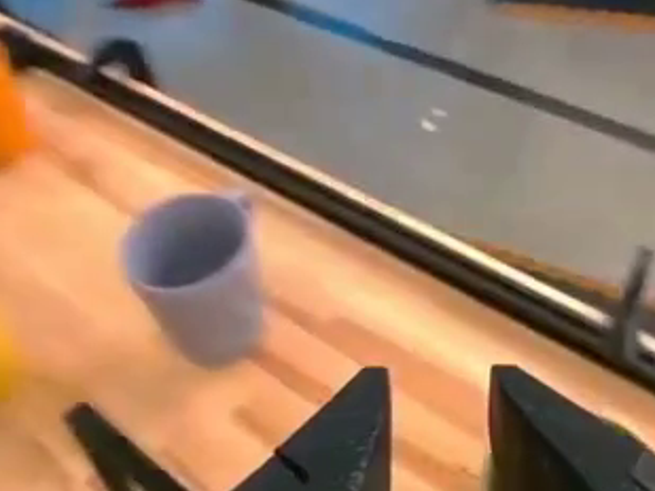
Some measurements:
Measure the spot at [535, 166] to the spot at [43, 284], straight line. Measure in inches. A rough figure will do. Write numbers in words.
sixty-two inches

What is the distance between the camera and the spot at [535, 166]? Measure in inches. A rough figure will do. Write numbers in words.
seventy-five inches

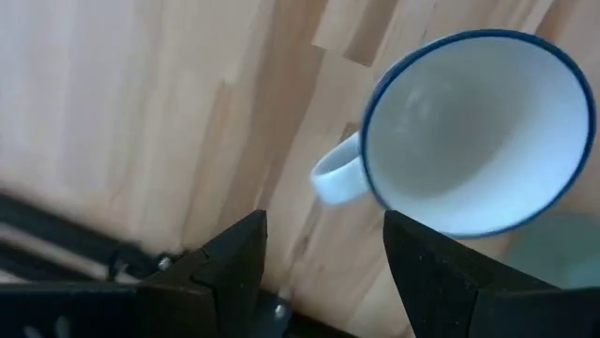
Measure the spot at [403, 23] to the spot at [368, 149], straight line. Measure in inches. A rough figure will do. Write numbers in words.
five inches

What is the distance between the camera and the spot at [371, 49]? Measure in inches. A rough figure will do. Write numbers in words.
eight inches

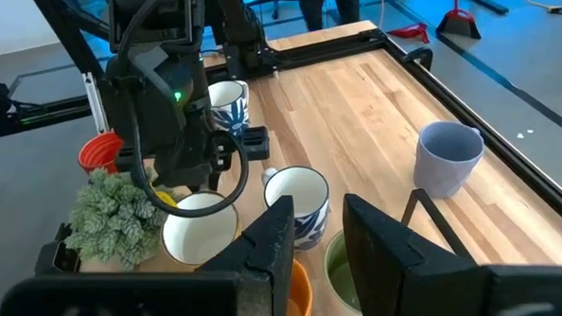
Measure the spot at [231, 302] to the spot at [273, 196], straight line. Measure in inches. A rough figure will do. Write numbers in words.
fifteen inches

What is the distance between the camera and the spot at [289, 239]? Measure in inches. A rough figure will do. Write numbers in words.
three inches

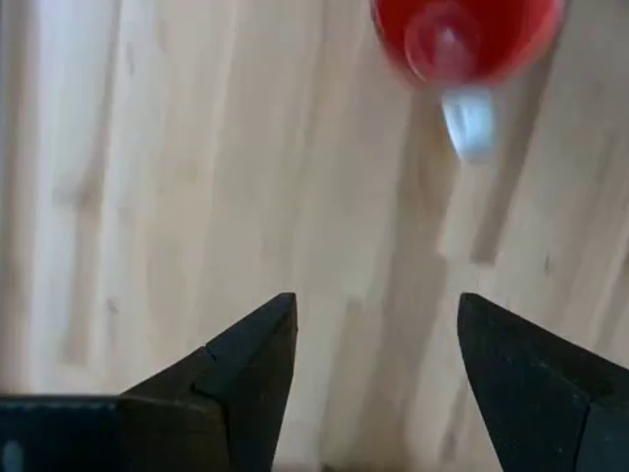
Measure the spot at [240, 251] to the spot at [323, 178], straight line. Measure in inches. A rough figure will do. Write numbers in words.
three inches

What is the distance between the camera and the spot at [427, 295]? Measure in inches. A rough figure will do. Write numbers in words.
thirteen inches

